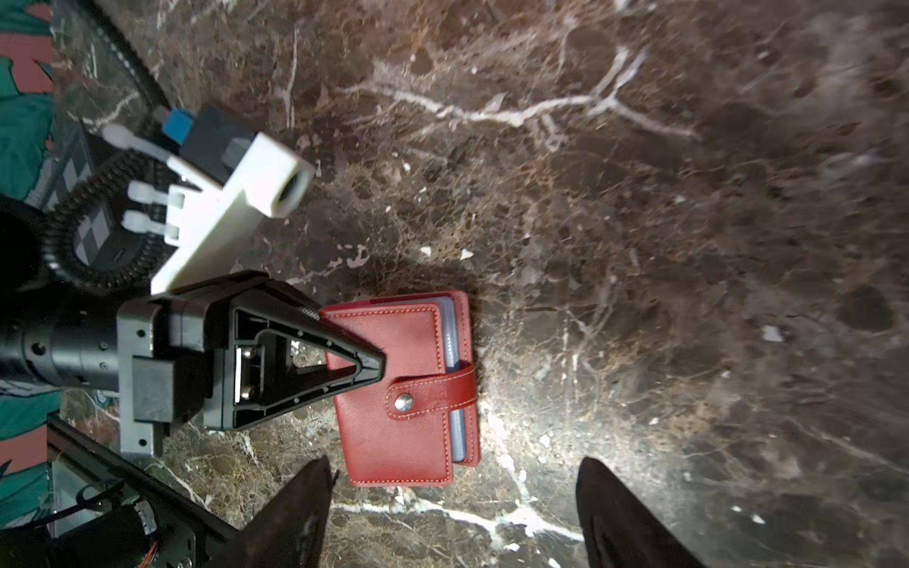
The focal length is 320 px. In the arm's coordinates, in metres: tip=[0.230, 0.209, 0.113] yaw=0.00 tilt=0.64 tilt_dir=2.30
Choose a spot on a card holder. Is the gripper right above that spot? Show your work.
Card holder: at (393, 443)
Spot straight below the gripper: (525, 386)
Offset right in the image ≈ -0.069 m
Offset up in the image ≈ -0.031 m
Image right, in the arm's axes = (cos(yaw), sin(yaw)) = (cos(0.00), sin(0.00)) = (1.000, 0.000)
Image up, in the arm's axes = (-sin(yaw), cos(yaw)) = (0.000, 1.000)
Move = offset right × image right + offset up × image up = -0.069 × (1.000, 0.000) + (-0.031) × (0.000, 1.000) = (-0.069, -0.031) m
New position = tip + move = (0.230, 0.209) + (-0.069, -0.031) = (0.161, 0.178) m
Length of the move = √((-0.069)² + (-0.031)²) = 0.076 m
Lined up (within 0.02 m)? 0.076 ≥ 0.02, so no
